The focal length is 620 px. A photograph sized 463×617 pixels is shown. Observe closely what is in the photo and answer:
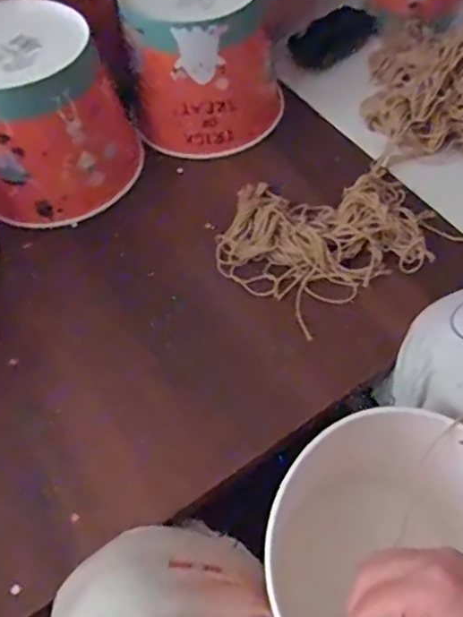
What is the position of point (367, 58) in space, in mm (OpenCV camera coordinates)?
(164, -300, 723)

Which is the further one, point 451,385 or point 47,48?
point 47,48

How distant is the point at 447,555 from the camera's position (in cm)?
30.6

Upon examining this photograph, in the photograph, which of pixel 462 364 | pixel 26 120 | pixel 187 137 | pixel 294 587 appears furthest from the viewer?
pixel 187 137

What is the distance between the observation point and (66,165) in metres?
0.57

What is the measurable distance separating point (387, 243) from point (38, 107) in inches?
12.31

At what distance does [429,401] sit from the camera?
1.372 ft

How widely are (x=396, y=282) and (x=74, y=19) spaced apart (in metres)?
0.36

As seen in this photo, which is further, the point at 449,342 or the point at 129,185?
the point at 129,185

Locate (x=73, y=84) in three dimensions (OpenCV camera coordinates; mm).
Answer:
(-129, -187, 533)

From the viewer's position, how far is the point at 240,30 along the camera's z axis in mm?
596

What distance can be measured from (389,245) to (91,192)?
0.28 meters

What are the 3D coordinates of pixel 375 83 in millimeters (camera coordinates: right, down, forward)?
(171, -265, 712)

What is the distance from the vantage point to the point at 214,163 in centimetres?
65.9

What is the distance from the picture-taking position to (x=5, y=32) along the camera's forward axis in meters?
0.57

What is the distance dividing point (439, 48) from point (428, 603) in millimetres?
588

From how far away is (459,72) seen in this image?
0.59m

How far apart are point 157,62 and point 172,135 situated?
0.08 m

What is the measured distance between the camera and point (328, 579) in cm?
44.9

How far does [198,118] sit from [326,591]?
1.459ft

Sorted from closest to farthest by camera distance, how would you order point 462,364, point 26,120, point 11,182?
point 462,364, point 26,120, point 11,182

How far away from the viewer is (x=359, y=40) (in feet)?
2.38

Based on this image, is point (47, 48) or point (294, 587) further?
point (47, 48)
